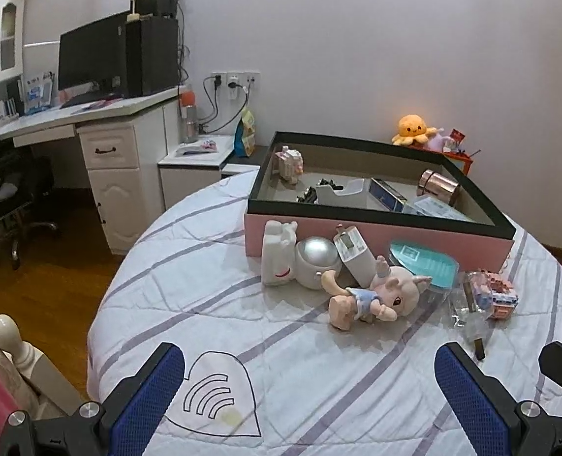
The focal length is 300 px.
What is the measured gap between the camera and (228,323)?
216mm

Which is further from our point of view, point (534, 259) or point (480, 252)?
point (534, 259)

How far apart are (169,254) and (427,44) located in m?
1.485

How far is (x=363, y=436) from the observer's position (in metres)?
0.143

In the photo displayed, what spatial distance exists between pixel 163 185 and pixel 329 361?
51.22 inches

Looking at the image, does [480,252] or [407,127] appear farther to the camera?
[407,127]

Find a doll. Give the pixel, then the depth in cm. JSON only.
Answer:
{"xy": [373, 300], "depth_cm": 20.4}

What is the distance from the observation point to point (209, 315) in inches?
8.73

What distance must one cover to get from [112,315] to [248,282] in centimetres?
12.2

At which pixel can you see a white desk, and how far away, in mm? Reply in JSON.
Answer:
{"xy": [107, 130], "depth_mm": 1026}

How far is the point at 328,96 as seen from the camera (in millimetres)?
1373

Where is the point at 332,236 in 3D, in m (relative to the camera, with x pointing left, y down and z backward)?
(-0.046, 0.007, -0.267)

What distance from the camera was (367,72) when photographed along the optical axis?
127.8 centimetres

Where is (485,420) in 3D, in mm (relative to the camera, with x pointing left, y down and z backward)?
(-57, 53, -57)

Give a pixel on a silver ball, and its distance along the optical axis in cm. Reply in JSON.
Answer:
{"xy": [318, 254], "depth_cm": 24.2}

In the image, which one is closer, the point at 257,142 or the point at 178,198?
the point at 178,198

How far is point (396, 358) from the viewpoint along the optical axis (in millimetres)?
192

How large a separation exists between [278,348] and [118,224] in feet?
4.356

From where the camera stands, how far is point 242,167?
1.293 metres

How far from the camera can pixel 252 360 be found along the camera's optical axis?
7.46 inches
